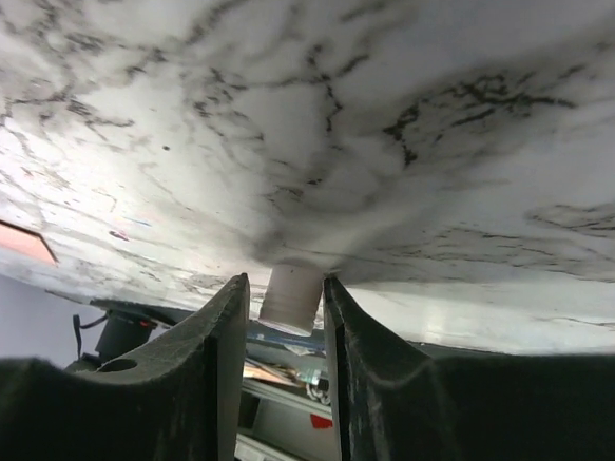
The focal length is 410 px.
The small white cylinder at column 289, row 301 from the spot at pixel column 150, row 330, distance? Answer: About 0.524 metres
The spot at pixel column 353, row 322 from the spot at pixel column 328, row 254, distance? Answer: About 0.030 metres
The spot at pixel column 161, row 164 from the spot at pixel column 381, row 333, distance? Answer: About 0.063 metres
